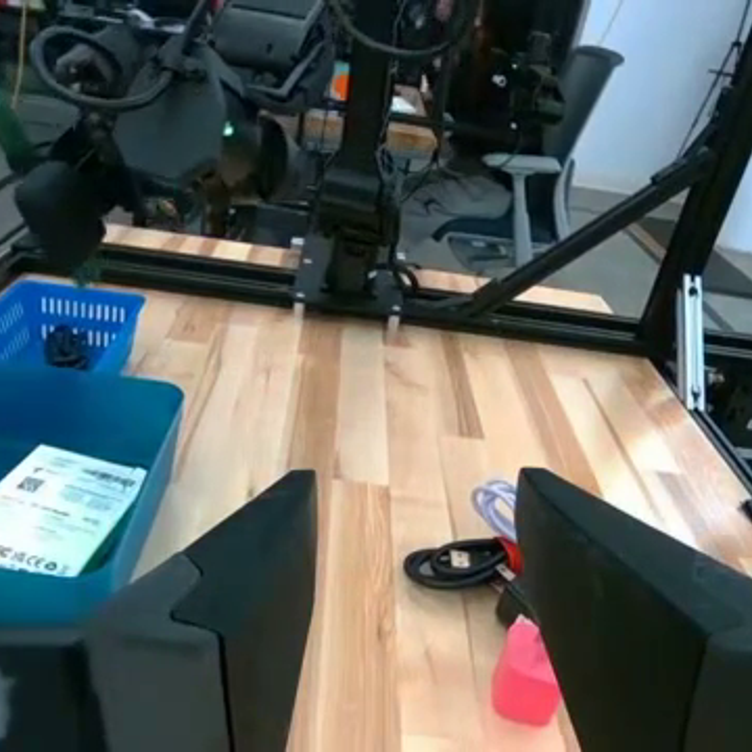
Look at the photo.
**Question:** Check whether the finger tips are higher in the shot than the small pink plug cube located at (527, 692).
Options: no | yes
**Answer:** yes

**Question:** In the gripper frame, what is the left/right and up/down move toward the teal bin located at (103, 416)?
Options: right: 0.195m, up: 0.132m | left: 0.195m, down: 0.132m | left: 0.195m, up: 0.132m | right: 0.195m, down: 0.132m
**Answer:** left: 0.195m, down: 0.132m

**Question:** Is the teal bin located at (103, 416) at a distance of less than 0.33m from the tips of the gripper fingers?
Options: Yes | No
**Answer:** No

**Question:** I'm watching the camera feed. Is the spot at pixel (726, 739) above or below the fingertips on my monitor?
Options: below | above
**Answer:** below

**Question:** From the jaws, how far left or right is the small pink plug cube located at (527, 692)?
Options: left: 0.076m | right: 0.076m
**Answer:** right: 0.076m

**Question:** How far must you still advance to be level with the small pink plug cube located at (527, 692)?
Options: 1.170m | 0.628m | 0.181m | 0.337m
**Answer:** 0.181m

